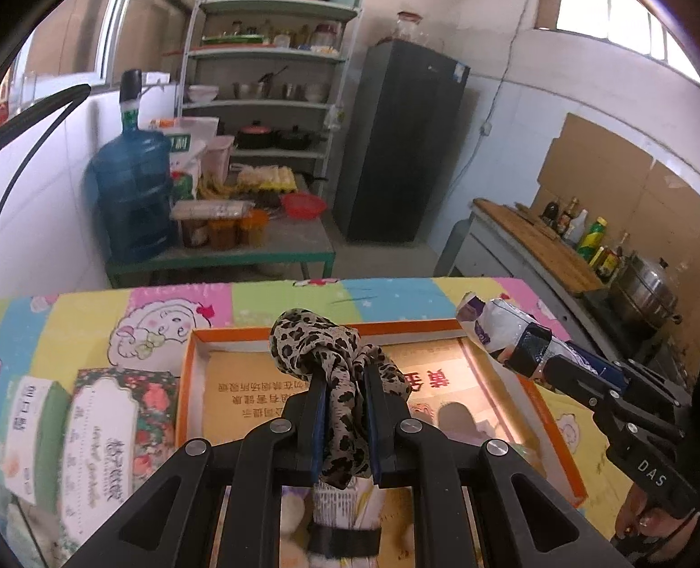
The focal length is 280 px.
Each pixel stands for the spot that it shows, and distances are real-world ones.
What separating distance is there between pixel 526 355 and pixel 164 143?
91.0 cm

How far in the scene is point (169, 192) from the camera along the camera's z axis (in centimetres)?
70.4

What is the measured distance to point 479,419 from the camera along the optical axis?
0.207m

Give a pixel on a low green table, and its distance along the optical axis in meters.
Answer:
(281, 249), 0.864 meters

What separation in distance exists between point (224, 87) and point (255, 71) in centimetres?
25.9

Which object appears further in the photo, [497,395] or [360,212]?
[360,212]

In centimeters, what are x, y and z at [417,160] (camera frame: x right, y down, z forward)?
(45.1, -83.7, 170.4)

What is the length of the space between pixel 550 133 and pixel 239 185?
5.335ft

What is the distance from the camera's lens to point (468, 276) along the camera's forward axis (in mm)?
1124

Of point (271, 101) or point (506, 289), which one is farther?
point (271, 101)

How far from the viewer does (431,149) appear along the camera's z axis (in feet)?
5.486

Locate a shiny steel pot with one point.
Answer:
[647, 285]

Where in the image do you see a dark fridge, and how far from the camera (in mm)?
[399, 141], 1580 mm

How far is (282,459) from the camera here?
0.064 metres

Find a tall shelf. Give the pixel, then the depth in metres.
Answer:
[263,83], 1.368 metres

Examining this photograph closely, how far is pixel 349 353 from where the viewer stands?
0.377 ft

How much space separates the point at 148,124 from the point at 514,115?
190.2 centimetres

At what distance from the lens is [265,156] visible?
1686mm

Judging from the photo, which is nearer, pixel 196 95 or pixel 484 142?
pixel 196 95

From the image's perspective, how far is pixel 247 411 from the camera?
181mm

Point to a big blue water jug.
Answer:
(130, 191)

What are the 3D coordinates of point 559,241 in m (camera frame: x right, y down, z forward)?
(0.924, -0.203, 0.966)
